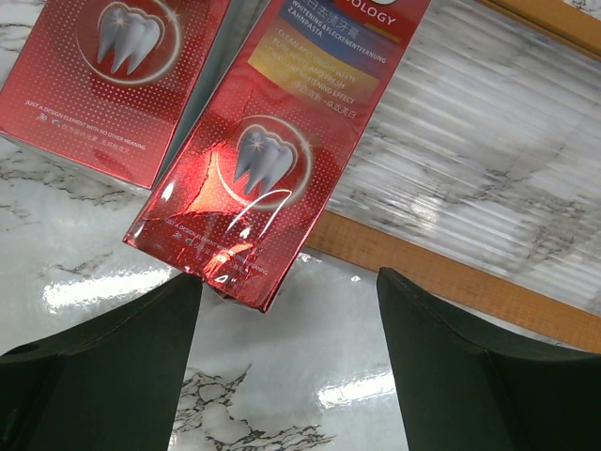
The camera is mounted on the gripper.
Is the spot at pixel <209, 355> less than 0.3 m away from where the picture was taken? Yes.
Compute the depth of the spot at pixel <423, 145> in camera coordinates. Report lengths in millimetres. Roughly 214 mm.
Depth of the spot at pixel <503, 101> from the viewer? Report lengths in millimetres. Roughly 224 mm.
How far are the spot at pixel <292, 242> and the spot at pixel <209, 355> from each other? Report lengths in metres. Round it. Roughly 0.09 m.
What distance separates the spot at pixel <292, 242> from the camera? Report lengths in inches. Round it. Roughly 5 in.
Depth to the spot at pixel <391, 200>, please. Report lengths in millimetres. Roughly 208 mm.
